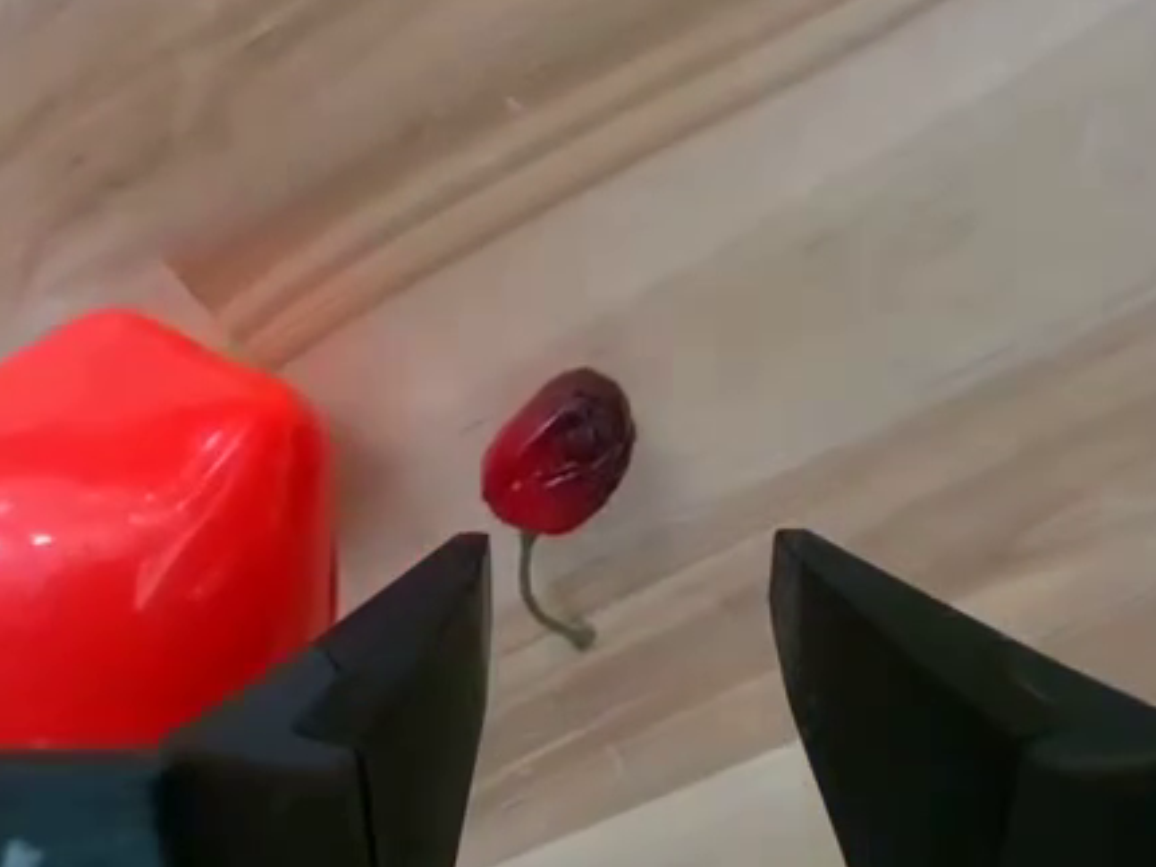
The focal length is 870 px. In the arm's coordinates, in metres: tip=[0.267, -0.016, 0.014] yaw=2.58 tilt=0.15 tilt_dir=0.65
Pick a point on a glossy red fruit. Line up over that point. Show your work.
Glossy red fruit: at (49, 565)
Going straight down, the gripper lands at: (638, 456)
Gap right in the image ≈ -0.060 m
Gap up in the image ≈ 0.014 m (measured in the arm's xy plane; from this camera angle, the point appears below the landing spot)
Image right, in the arm's axes = (cos(yaw), sin(yaw)) = (cos(2.58), sin(2.58)) = (-0.846, 0.533)
Image up, in the arm's axes = (-sin(yaw), cos(yaw)) = (-0.533, -0.846)
Move = gap right × image right + gap up × image up = -0.060 × (-0.846, 0.533) + 0.014 × (-0.533, -0.846) = (0.043, -0.044) m
Goal = tip + move = (0.267, -0.016) + (0.043, -0.044) = (0.310, -0.060) m
Distance to move = √(0.043² + (-0.044)²) = 0.062 m
Already lined up (within 0.02 m)? 0.062 ≥ 0.02, so no
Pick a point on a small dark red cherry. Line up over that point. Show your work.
Small dark red cherry: at (559, 452)
Going straight down, the gripper lands at: (638, 456)
Gap right in the image ≈ -0.011 m
Gap up in the image ≈ 0.011 m
Image right, in the arm's axes = (cos(yaw), sin(yaw)) = (cos(2.58), sin(2.58)) = (-0.846, 0.533)
Image up, in the arm's axes = (-sin(yaw), cos(yaw)) = (-0.533, -0.846)
Move = gap right × image right + gap up × image up = -0.011 × (-0.846, 0.533) + 0.011 × (-0.533, -0.846) = (0.003, -0.015) m
Goal = tip + move = (0.267, -0.016) + (0.003, -0.015) = (0.270, -0.031) m
Distance to move = √(0.003² + (-0.015)²) = 0.015 m
Already lined up (within 0.02 m)? 0.015 < 0.02, so yes
